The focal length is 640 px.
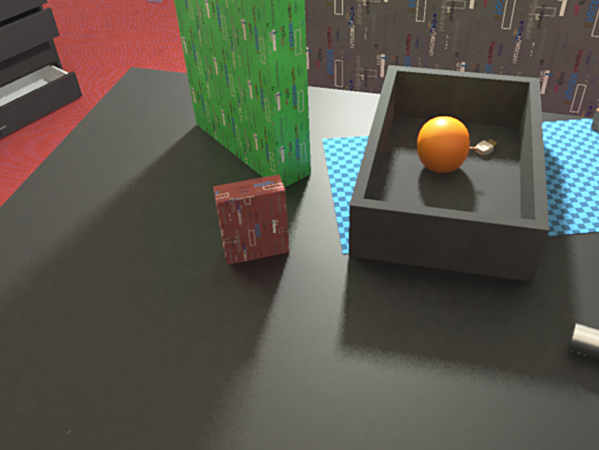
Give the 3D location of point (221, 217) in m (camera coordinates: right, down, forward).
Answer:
(-0.080, -0.008, 0.667)

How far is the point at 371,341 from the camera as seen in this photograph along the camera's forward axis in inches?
24.69

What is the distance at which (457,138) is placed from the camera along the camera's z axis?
766 mm

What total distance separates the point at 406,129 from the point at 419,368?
39.3 centimetres

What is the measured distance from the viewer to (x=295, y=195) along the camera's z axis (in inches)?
31.39

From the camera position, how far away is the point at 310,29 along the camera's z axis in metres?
1.324

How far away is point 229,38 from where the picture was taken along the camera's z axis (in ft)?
2.404

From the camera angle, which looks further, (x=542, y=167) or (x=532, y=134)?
(x=532, y=134)

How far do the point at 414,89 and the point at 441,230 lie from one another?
0.293m

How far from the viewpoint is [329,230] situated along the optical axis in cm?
74.8

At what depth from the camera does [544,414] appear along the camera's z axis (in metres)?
0.560

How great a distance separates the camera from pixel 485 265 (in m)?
0.674

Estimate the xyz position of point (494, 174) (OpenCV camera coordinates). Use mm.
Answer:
(248, -64, 806)

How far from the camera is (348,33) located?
1.307m

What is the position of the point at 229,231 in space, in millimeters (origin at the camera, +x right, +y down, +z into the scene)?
(-74, 7, 682)

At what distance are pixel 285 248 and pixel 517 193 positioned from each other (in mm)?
296

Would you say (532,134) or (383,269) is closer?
(383,269)

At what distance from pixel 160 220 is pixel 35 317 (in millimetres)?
179

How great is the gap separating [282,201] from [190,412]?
0.750 feet

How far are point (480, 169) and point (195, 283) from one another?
388 mm
